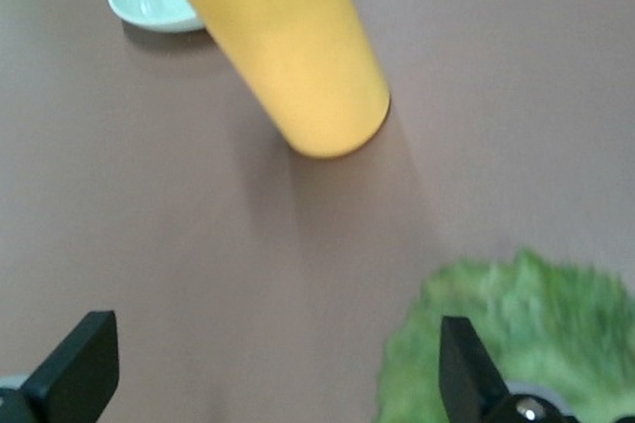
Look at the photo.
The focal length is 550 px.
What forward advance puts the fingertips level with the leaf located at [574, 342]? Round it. Around 3 cm forward.
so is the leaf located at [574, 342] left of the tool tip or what No.
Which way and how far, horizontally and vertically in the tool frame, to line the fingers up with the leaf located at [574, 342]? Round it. Move 10 cm right and 2 cm down.
